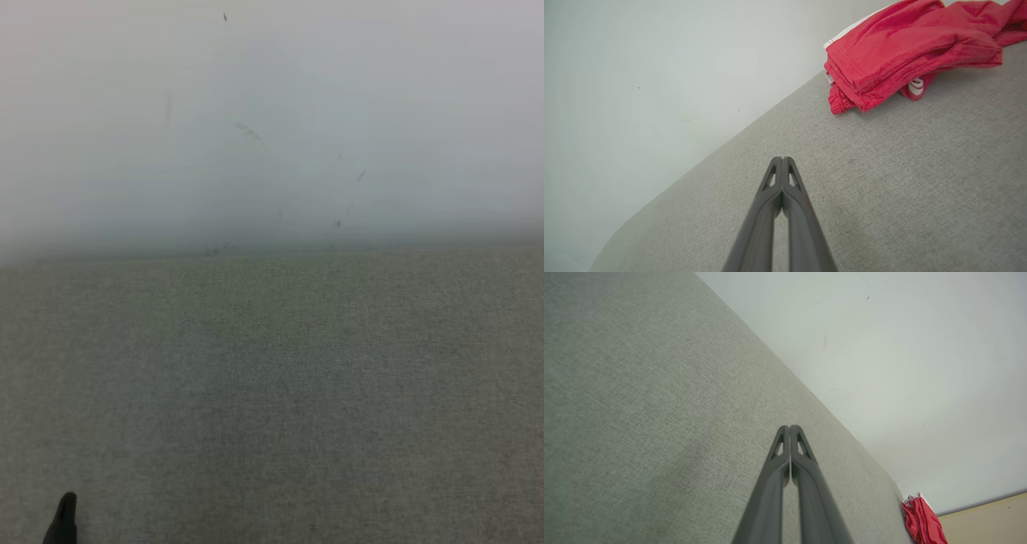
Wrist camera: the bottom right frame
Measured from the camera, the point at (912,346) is 57.5 cm away.
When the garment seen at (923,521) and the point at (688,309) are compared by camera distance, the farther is the garment seen at (923,521).
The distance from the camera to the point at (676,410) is 15.6 cm.
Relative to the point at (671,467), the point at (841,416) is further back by 62.8 cm.
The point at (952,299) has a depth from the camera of 48.7 cm.
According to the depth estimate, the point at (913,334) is 55.3 cm from the camera.
